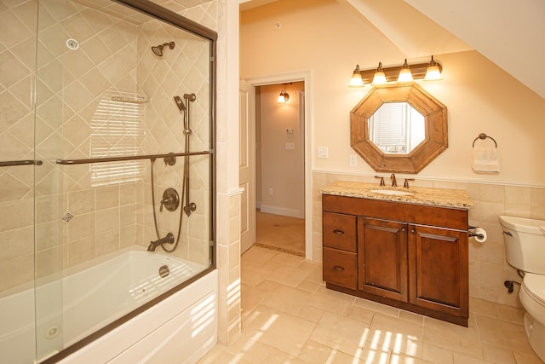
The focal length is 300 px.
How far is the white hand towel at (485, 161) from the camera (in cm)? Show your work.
Opposite edges: (472, 159), (499, 159)
True size: about 22.0 cm
Size in the image = 499 - 472 = 27 px
Distance from the camera = focal length * true size / size in the image = 300 * 22.0 / 27 = 244.4 cm
